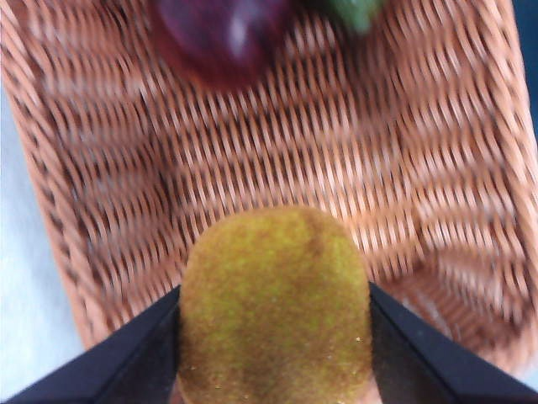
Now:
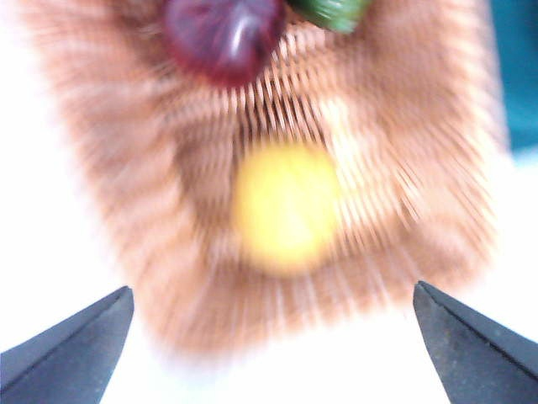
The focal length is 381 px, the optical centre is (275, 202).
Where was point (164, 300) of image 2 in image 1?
hidden
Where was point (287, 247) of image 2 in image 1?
hidden
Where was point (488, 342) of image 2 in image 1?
on the gripper
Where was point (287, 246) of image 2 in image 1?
hidden
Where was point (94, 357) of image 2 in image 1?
on the gripper
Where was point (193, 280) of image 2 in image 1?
hidden
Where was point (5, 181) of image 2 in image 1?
out of view
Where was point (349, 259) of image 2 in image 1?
hidden
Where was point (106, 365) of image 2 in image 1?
on the gripper
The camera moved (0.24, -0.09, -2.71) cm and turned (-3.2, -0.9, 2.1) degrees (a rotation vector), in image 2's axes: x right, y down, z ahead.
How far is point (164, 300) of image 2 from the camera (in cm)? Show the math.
In image 1: hidden, so can't triangulate
Depth by eye ≈ 21.2 cm
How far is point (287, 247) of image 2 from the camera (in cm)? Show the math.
In image 1: hidden, so can't triangulate
Depth by eye ≈ 20.0 cm
